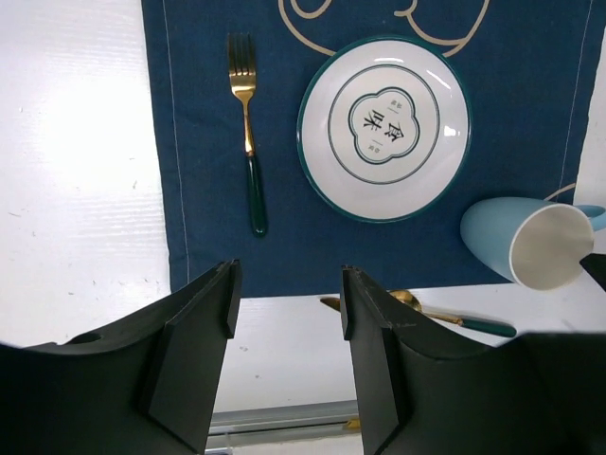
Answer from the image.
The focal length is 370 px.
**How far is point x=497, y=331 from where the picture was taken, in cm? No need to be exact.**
46 centimetres

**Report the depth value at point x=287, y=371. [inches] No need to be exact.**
17 inches

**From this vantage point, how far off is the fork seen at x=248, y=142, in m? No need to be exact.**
0.36 metres

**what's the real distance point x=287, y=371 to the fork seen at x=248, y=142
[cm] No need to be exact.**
26 centimetres

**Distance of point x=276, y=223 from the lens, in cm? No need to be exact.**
39 centimetres

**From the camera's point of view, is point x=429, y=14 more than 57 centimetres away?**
no

